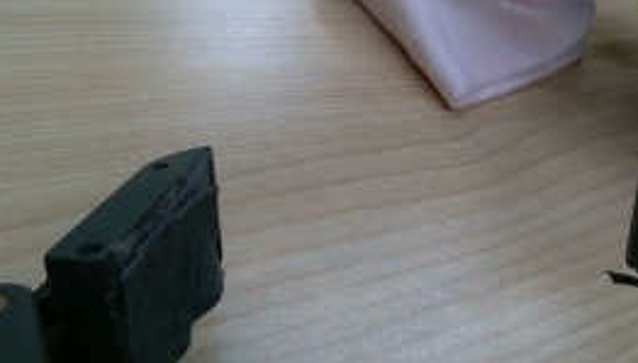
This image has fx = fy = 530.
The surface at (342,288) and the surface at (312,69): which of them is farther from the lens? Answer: The surface at (312,69)
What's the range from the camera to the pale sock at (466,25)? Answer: Approximately 6.8 inches
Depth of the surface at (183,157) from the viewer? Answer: Approximately 3.6 inches
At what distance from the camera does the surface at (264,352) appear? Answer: Approximately 4.4 inches
